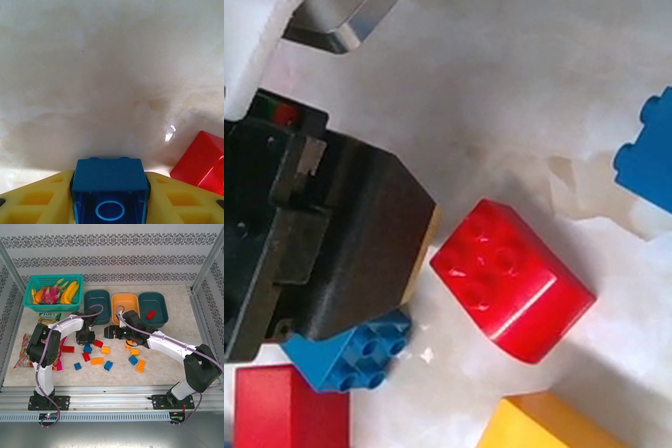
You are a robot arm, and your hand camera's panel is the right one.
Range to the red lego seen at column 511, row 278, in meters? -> 0.229 meters
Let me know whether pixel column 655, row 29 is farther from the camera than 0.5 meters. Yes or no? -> No
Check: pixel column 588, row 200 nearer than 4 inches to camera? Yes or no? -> No
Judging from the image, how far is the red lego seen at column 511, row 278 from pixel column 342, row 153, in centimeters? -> 7.4 centimeters
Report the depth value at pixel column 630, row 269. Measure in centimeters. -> 22.7 centimeters
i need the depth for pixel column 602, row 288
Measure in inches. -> 9.1 inches
